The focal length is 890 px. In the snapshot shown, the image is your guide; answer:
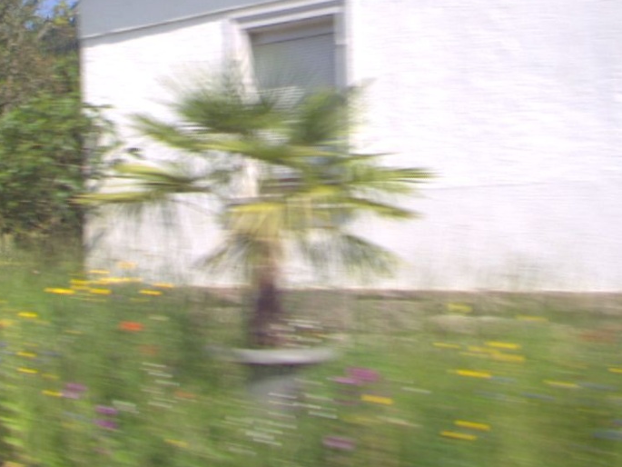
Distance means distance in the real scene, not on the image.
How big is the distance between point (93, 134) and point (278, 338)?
444cm

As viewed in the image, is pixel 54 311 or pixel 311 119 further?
pixel 54 311

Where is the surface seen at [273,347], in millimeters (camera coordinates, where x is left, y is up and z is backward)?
(223, -609, -4995)

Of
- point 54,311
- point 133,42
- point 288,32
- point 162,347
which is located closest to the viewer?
point 162,347

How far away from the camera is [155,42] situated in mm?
9021

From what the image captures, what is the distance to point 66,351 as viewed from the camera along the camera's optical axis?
194 inches

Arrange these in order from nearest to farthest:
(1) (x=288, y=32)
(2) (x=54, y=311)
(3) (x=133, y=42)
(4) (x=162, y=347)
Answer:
(4) (x=162, y=347) → (2) (x=54, y=311) → (1) (x=288, y=32) → (3) (x=133, y=42)

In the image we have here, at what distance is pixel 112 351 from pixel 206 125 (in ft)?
4.51

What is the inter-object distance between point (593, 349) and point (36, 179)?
218 inches

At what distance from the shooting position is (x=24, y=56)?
1671 cm

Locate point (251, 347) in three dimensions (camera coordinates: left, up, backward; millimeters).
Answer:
(327, -584, -4746)

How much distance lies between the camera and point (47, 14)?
708 inches

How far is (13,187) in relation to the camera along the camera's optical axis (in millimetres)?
9083

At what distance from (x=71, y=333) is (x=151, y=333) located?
46cm

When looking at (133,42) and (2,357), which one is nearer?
(2,357)

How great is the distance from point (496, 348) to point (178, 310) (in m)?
2.32

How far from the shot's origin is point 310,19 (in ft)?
27.0

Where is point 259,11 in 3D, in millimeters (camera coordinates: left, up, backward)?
(503, 2021, -8367)

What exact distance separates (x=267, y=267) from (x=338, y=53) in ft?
11.2

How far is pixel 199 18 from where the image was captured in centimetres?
877

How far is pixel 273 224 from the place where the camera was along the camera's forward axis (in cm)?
431

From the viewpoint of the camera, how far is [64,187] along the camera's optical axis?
29.6 ft
